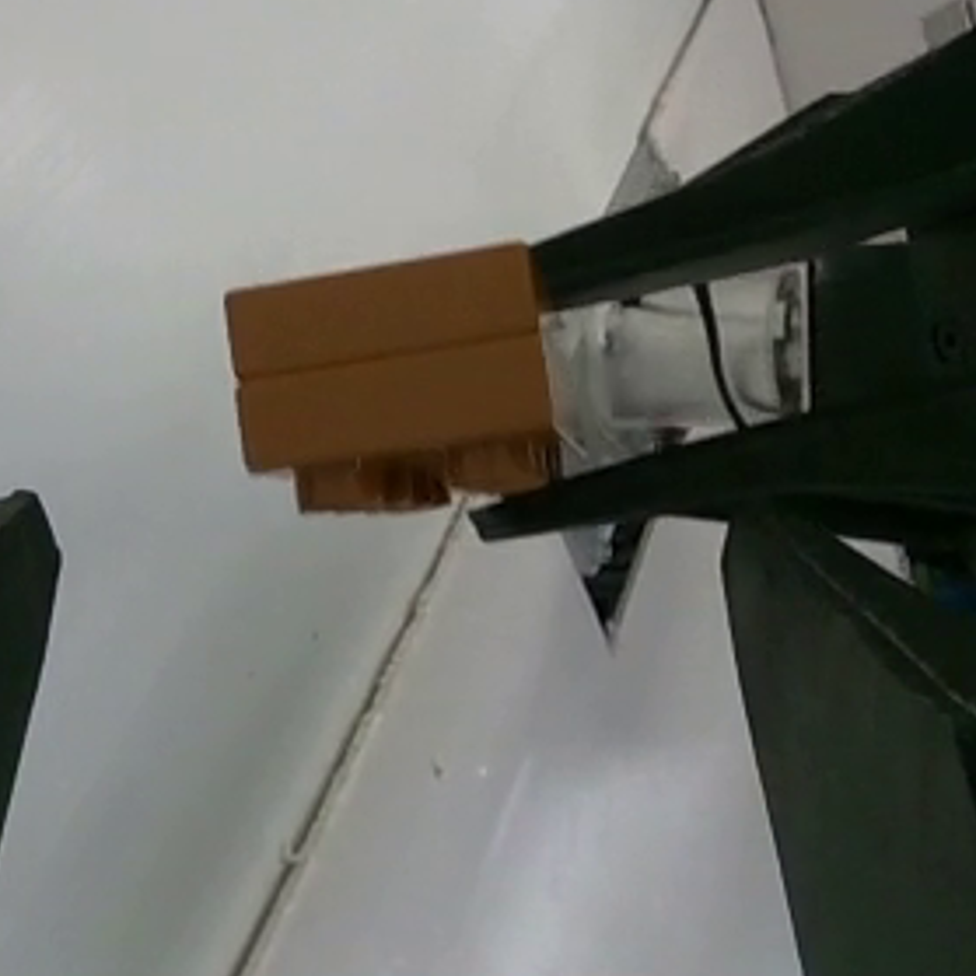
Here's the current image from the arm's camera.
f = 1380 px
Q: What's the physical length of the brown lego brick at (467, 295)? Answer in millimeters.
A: 31 millimeters.
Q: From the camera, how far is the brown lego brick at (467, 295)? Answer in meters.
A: 0.135 meters.
